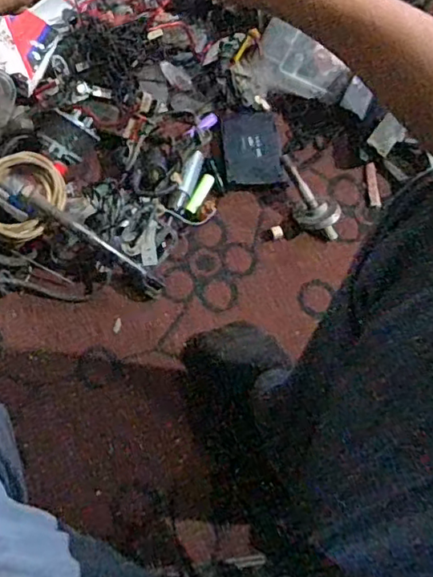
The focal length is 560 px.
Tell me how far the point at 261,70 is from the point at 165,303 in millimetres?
406

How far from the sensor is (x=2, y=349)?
768 mm

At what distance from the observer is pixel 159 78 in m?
0.842

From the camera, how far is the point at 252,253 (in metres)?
0.854

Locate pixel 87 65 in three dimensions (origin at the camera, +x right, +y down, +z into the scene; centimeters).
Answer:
(-19.0, -33.0, 75.8)

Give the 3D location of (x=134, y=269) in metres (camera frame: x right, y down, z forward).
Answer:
(-0.117, -0.034, 0.786)

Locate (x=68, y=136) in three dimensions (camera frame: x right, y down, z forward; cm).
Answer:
(-20.9, -21.6, 74.4)

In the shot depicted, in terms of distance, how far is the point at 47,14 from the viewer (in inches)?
33.78

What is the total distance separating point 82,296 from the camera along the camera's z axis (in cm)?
78.4

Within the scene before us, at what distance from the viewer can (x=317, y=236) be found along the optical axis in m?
0.862

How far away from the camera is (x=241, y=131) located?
87.4 centimetres

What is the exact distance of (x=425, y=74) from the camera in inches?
11.77

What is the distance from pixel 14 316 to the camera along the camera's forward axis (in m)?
0.769
